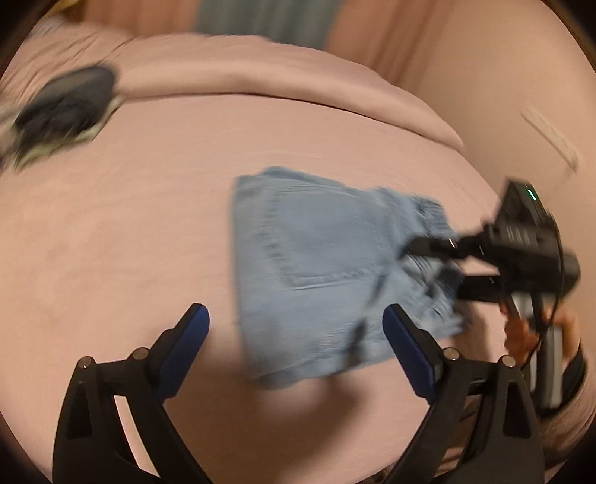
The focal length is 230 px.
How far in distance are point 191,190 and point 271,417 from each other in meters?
0.219

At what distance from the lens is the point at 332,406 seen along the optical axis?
0.441ft

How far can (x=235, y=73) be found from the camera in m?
0.369

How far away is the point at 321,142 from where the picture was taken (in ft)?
1.141

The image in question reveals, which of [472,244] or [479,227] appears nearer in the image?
[472,244]

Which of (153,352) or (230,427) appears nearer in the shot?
(153,352)

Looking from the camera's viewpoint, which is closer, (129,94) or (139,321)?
(139,321)

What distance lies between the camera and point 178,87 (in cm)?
33.9

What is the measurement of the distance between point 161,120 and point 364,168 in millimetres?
342

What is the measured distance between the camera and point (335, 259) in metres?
0.186

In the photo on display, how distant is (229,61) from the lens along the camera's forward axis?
0.367 metres

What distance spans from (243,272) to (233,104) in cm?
35.7

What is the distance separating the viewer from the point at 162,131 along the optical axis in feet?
0.889

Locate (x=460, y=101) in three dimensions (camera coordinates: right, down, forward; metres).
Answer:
(0.828, -0.728, 0.777)

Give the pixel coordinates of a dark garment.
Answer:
(64, 111)

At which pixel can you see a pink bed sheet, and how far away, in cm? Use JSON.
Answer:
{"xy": [130, 242], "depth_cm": 16.5}

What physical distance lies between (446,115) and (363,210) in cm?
116.2

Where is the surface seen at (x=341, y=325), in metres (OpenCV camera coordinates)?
(0.031, 0.058, 0.155)

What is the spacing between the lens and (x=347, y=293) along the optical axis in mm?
172

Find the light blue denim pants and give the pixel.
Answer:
[316, 267]
